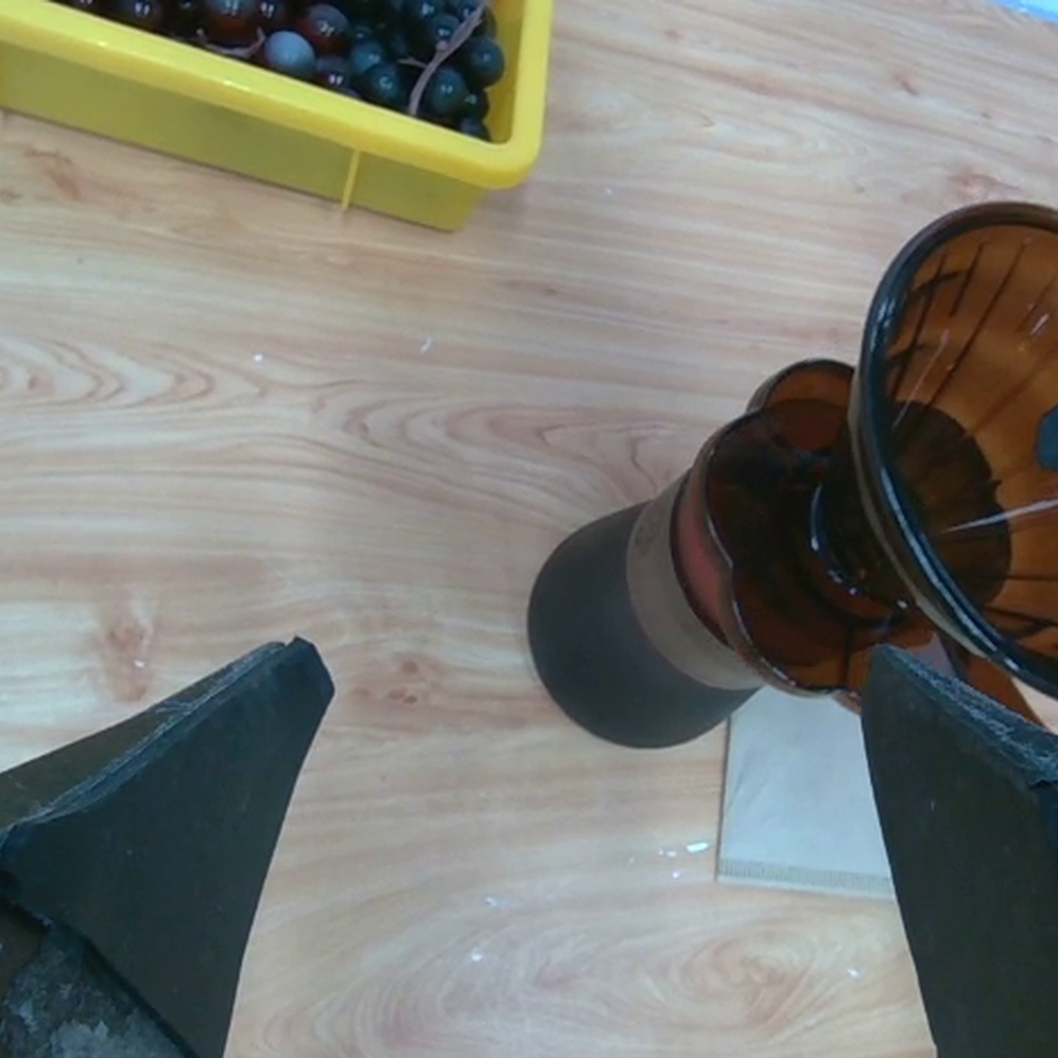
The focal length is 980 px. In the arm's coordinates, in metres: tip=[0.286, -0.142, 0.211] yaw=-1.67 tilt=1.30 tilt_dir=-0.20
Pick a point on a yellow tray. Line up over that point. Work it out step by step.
Yellow tray: pixel (23, 55)
Where the gripper would land: (369, 818)
Offset right in the picture ≈ -0.144 m
Offset up in the picture ≈ 0.233 m
Picture right, in the arm's axes = (cos(yaw), sin(yaw)) = (cos(-1.67), sin(-1.67)) = (-0.099, -0.995)
Picture up, in the arm's axes = (-sin(yaw), cos(yaw)) = (0.995, -0.099)
Move = offset right × picture right + offset up × picture up = -0.144 × (-0.099, -0.995) + 0.233 × (0.995, -0.099) = (0.246, 0.120) m
Target = tip + move = (0.286, -0.142) + (0.246, 0.120) = (0.532, -0.022) m
Length of the move = √(0.246² + 0.120²) = 0.274 m
Lined up before the move (within 0.02 m)? 0.274 ≥ 0.02, so no
